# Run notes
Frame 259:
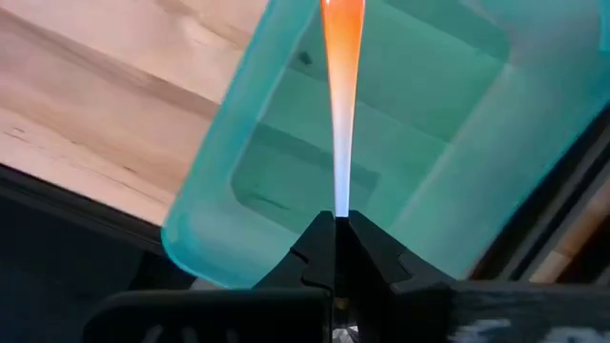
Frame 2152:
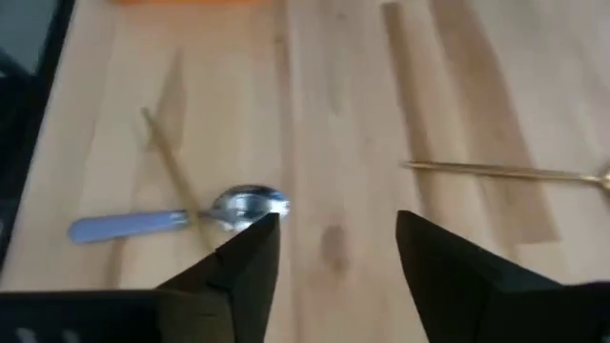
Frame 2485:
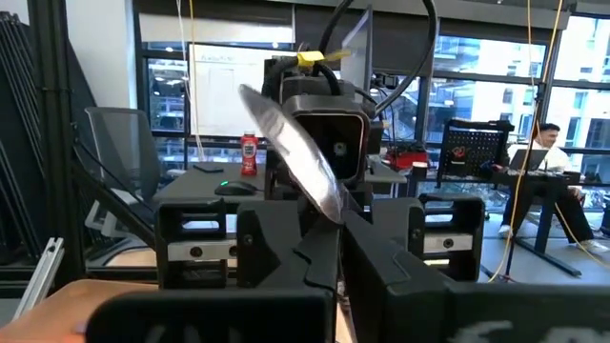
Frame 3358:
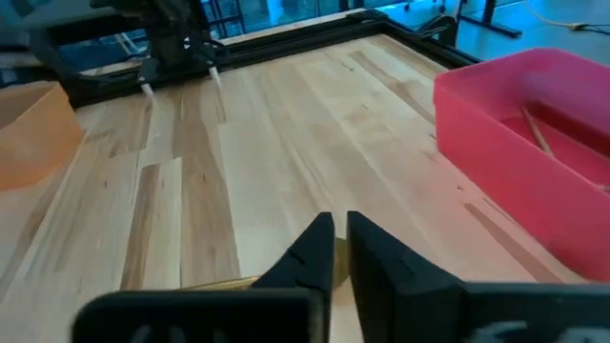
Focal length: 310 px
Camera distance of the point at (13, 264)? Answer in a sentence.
From the viewpoint of this photo, the point at (13, 264) is 25.5 centimeters away.
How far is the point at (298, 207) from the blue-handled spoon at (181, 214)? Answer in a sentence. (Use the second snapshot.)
As the crow flies, the point at (298, 207) to the blue-handled spoon at (181, 214) is 8.8 centimeters.
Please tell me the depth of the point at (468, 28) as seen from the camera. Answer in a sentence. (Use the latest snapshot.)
The point at (468, 28) sits 289.7 centimeters from the camera.
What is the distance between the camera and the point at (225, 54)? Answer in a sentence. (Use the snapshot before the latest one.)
The estimated depth of the point at (225, 54) from the camera is 295.5 centimeters.
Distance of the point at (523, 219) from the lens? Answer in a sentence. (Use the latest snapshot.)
Looking through the camera, the point at (523, 219) is about 21.4 centimeters away.
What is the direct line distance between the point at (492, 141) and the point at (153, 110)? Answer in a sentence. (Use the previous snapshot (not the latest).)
The direct distance between the point at (492, 141) and the point at (153, 110) works out to 308.5 centimeters.
